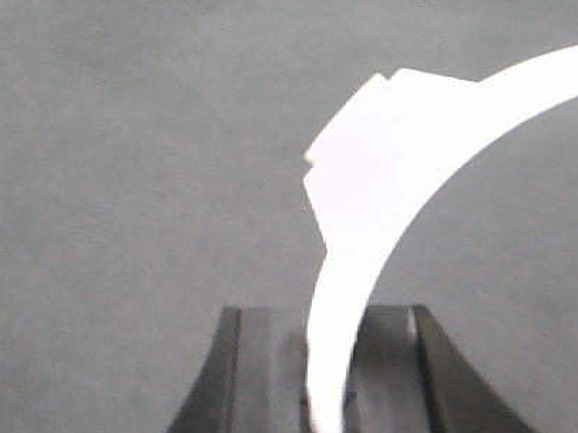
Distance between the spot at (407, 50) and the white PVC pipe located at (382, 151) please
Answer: about 68.4 cm
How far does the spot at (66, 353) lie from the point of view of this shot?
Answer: about 46.7 cm
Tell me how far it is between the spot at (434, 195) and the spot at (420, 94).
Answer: about 45.5 cm
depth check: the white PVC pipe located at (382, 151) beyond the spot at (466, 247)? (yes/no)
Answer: no
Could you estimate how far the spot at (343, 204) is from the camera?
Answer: about 11.7 cm
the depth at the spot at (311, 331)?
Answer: about 10.3 cm
